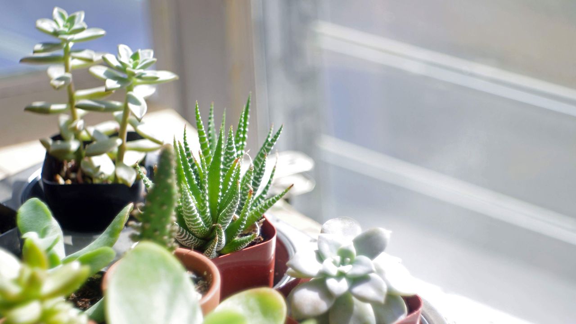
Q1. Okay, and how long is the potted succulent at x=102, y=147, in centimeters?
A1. 14.8

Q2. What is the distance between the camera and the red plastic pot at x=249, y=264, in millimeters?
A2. 468

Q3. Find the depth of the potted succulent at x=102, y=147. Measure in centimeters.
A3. 53.5

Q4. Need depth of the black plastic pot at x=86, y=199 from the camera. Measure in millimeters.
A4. 542

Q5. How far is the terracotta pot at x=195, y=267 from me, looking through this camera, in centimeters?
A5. 41.7

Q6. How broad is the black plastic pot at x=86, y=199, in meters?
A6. 0.066

